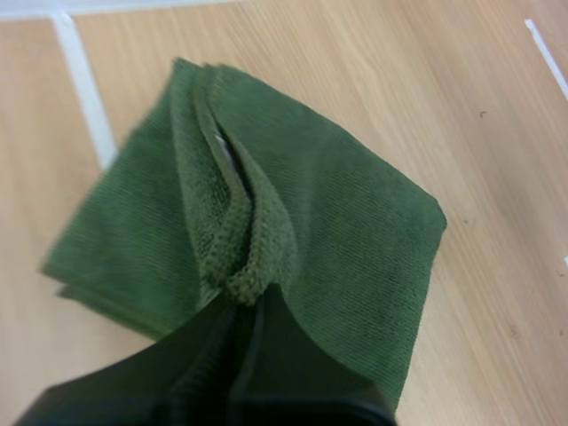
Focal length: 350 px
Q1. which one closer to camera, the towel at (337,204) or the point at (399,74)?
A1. The towel at (337,204)

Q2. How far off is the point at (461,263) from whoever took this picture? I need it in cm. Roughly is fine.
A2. Around 27 cm

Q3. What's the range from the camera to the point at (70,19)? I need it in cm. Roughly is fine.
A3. Around 21 cm

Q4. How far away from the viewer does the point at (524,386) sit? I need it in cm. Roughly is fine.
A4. Around 26 cm

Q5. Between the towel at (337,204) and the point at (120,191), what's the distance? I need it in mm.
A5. Around 132 mm

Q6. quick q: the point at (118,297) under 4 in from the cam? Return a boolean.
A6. False

